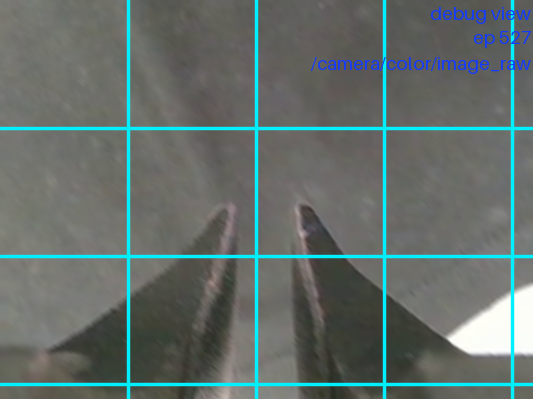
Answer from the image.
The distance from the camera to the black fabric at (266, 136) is 187 mm.
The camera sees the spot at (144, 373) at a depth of 74 mm.
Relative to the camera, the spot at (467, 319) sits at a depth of 209 mm.
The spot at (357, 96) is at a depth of 176 mm.
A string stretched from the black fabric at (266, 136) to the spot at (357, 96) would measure 26 mm.
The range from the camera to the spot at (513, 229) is 189 mm.
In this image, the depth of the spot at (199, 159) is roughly 194 mm.
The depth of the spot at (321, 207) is 196 mm.
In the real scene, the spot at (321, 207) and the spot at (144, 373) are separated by 126 mm, point to point.
